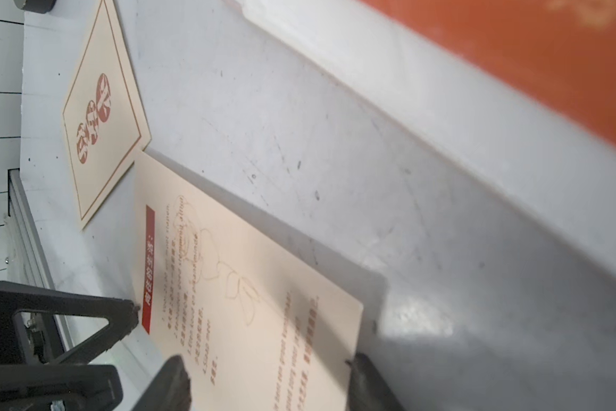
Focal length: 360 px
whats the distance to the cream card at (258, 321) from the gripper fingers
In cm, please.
2.9 cm
